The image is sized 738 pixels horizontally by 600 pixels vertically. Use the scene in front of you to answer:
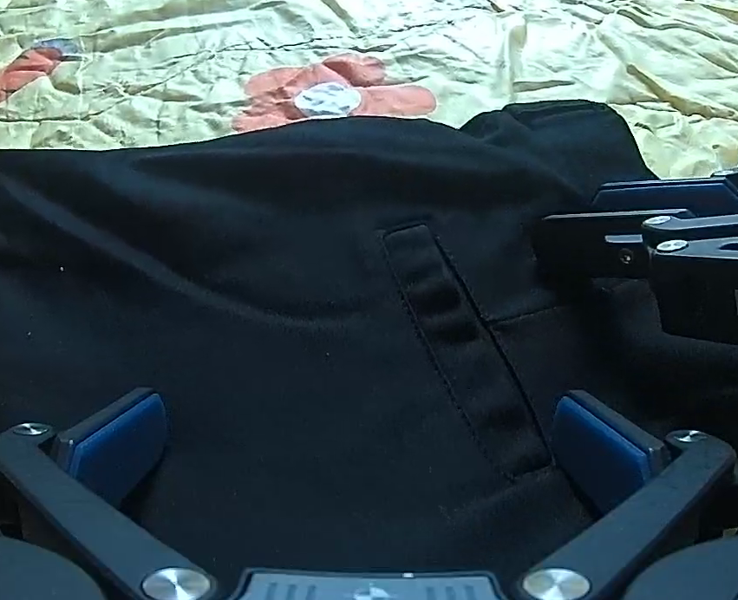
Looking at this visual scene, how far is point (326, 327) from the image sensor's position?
17.4cm

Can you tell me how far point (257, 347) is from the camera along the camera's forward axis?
0.559 ft

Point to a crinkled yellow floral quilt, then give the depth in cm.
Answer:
(290, 13), 39.3 cm

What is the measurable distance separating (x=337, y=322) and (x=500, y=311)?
45 millimetres

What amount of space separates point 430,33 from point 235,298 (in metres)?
0.261

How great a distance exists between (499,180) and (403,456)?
0.095 meters

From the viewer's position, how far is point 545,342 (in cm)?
17.3

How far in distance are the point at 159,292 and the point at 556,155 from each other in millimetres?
140

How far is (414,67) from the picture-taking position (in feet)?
1.112

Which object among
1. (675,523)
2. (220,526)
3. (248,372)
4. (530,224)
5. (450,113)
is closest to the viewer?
(675,523)

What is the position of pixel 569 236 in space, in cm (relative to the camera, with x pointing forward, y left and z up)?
(17.5, -5.6, 1.7)

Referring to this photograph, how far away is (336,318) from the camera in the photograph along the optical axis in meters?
0.176

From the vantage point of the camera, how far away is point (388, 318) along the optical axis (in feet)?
0.580

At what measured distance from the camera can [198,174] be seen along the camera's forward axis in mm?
205

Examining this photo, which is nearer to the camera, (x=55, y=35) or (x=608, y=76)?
(x=608, y=76)

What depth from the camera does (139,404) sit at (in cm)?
13.3

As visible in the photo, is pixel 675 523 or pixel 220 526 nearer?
pixel 675 523

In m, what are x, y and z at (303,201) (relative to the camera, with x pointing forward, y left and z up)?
(0.199, 0.020, 0.030)
